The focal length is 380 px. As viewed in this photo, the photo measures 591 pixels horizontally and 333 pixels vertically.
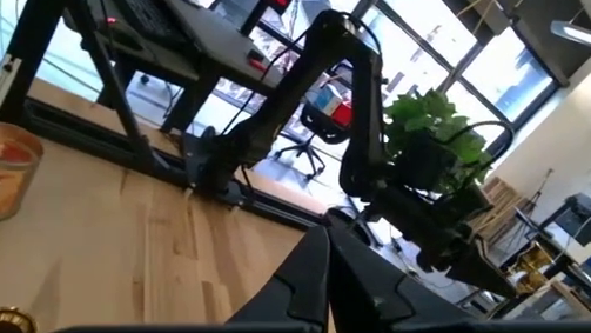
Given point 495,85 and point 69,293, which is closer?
point 69,293

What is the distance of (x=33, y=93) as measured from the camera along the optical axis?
65.3cm

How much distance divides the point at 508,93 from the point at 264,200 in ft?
15.440

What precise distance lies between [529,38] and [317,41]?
455.9 cm

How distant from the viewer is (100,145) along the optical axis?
0.647m

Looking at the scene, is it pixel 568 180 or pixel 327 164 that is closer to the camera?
pixel 327 164

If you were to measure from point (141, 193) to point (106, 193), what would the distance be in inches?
2.45

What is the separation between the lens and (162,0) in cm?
128.9

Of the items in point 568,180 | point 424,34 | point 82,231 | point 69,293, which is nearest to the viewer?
point 69,293

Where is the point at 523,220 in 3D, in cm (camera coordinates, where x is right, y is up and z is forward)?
(214.6, -50.9, 353.1)

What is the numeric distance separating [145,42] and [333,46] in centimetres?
62.8

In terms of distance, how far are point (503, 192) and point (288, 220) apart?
507.7 centimetres

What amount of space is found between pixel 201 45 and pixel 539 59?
4.611 m

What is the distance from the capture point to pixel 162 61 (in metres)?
1.010

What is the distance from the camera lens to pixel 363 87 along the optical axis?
23.08 inches

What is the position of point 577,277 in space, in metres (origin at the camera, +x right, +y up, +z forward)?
(2.389, -0.936, 3.153)

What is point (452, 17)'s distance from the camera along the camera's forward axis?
154.77 inches

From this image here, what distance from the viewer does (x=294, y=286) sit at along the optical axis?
0.225ft

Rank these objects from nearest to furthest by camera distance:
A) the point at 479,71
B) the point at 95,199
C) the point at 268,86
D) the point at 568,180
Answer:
the point at 95,199 < the point at 268,86 < the point at 479,71 < the point at 568,180

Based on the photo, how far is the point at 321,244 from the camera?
90 millimetres

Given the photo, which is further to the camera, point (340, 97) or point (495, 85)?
point (495, 85)

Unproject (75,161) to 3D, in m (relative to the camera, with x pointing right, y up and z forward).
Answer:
(-0.350, 0.007, 0.602)

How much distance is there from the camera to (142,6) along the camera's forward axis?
1169 millimetres
